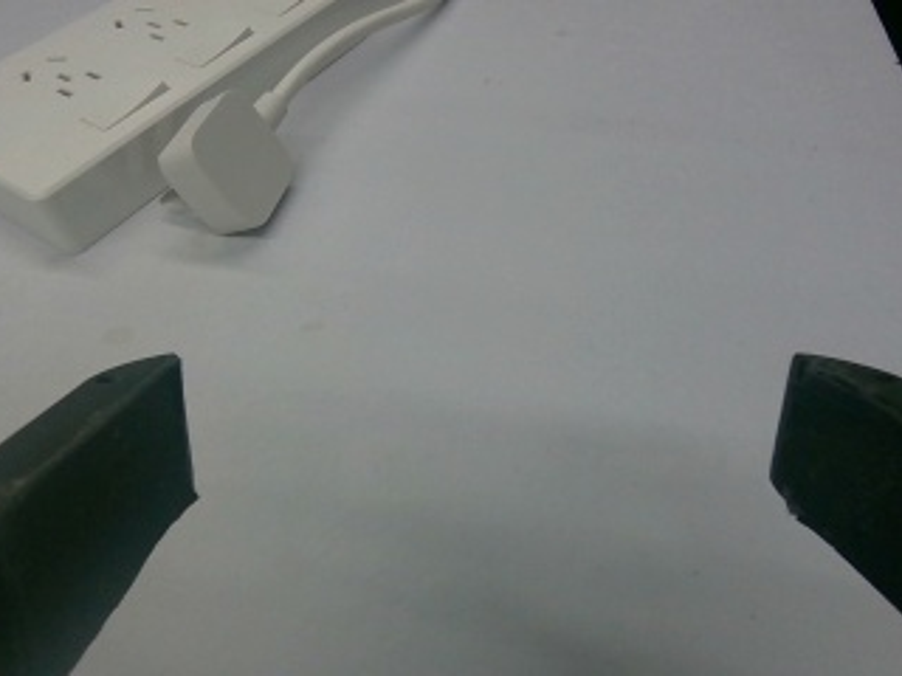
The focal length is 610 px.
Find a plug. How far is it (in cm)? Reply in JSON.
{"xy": [226, 161], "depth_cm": 19.0}
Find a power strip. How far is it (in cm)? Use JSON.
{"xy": [43, 133], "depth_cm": 20.6}
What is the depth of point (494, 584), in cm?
13.6
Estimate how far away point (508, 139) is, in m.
0.234
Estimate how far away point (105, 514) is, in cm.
7.0
